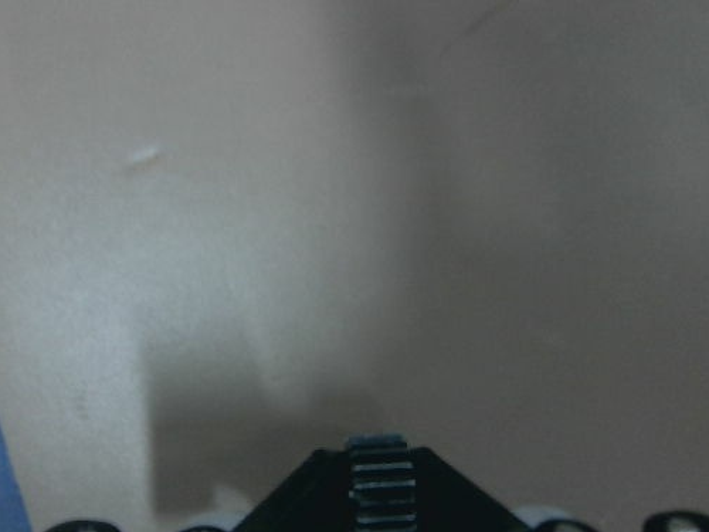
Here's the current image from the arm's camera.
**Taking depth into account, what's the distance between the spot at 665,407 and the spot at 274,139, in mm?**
112 mm.

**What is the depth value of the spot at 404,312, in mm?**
153 mm.

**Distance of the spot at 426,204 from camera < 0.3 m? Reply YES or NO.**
YES.

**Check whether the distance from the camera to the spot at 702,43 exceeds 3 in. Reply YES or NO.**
YES.

